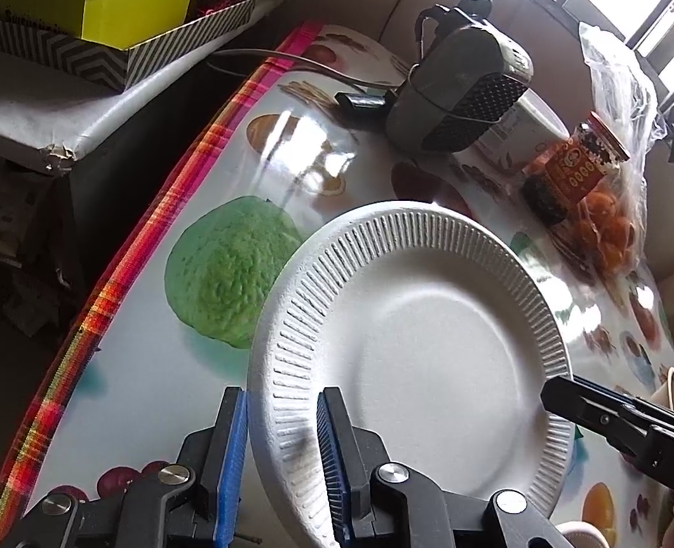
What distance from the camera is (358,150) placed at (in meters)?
0.298

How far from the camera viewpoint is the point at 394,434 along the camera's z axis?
5.60 inches

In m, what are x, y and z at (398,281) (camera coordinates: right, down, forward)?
(0.027, 0.003, 0.168)

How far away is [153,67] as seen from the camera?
0.252m

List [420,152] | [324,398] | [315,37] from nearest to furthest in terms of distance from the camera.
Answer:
[324,398] < [420,152] < [315,37]

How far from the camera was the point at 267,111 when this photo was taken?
0.275 meters

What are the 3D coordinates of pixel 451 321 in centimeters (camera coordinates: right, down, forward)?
(5.2, 2.1, 17.3)

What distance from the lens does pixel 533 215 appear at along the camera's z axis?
40.0 cm

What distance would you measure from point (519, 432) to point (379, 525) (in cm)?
13.0

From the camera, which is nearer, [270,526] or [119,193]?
[270,526]

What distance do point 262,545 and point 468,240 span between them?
16.4 centimetres

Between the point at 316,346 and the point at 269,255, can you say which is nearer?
the point at 316,346

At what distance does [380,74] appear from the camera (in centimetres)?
40.7

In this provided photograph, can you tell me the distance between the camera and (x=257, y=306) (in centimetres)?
18.7

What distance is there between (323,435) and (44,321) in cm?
74.6

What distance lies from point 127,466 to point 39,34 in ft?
1.009

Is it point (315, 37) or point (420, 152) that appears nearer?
point (420, 152)

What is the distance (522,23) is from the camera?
46.7cm

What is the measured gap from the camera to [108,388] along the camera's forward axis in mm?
135

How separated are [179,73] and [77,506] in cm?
33.7

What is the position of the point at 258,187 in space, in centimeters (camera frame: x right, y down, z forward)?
(-4.6, -5.2, 22.8)

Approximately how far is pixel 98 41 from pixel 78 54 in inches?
0.88

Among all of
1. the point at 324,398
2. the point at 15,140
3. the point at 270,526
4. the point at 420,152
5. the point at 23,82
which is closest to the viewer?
the point at 324,398
